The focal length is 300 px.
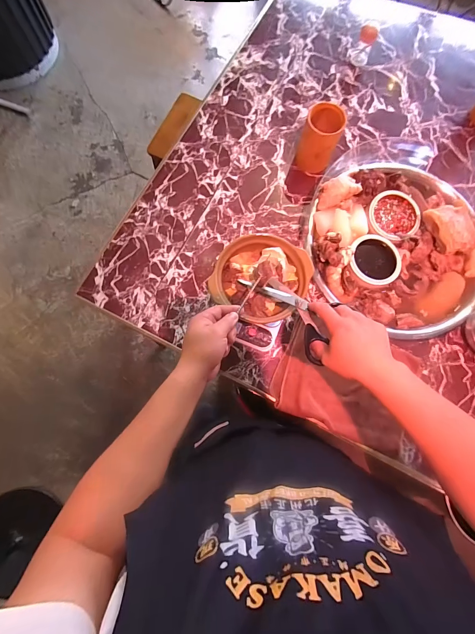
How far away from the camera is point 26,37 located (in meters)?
1.64

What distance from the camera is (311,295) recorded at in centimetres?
68.5

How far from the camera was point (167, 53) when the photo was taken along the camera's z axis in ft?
6.25

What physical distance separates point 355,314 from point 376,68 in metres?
0.82

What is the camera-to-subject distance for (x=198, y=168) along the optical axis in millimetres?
742

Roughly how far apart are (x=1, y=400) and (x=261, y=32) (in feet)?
5.80

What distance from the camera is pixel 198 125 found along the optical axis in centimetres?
76.7

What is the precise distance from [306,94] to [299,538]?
38.34 inches

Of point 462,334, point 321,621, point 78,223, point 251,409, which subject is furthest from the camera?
point 78,223

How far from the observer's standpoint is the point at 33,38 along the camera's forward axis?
1.68 m

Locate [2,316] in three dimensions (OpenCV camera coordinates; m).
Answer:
(-1.120, -0.004, 1.418)

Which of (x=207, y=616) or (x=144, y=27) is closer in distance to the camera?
(x=207, y=616)

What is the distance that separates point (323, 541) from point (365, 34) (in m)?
1.09

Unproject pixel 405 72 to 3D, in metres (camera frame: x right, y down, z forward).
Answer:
(0.471, -0.684, 0.833)

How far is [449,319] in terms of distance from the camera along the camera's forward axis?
0.68m

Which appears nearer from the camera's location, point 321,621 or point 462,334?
point 321,621

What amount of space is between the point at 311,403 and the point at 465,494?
0.31 meters

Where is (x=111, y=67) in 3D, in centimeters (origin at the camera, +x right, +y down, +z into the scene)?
(-80.8, -159.4, 190.5)

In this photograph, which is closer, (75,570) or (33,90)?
(75,570)

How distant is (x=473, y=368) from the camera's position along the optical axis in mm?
666

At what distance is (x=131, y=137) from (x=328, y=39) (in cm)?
126.9

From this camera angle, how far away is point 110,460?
1.168 feet

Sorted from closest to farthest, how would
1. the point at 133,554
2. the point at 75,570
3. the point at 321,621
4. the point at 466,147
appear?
the point at 321,621
the point at 133,554
the point at 75,570
the point at 466,147
